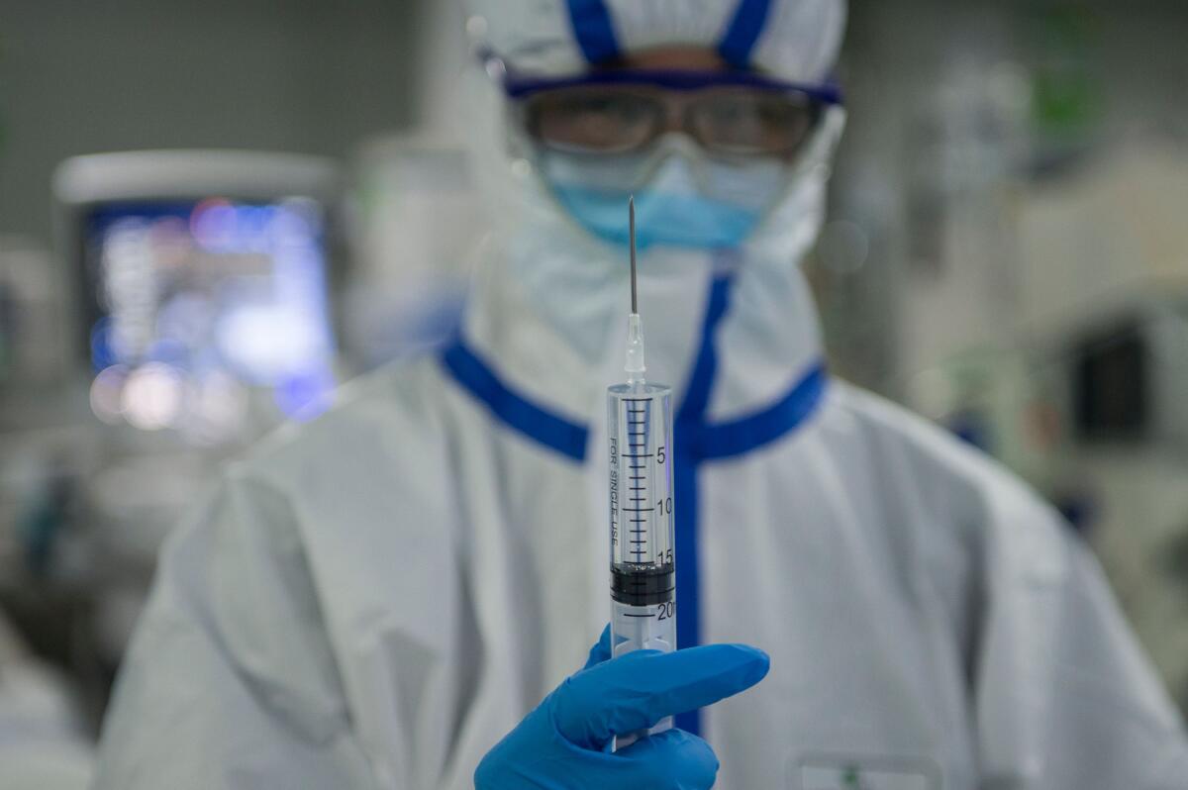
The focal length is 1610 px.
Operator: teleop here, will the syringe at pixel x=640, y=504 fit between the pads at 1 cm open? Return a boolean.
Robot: False
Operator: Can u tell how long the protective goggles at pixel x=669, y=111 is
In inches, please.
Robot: around 5.9 in
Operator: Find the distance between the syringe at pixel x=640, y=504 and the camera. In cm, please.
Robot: About 60.0 cm.
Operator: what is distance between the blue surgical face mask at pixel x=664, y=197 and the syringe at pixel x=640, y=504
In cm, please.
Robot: roughly 18.1 cm
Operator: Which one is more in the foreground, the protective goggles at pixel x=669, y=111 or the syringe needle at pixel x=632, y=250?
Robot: The syringe needle is in front.
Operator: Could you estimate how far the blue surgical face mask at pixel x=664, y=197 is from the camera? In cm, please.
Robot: 72.6 cm.
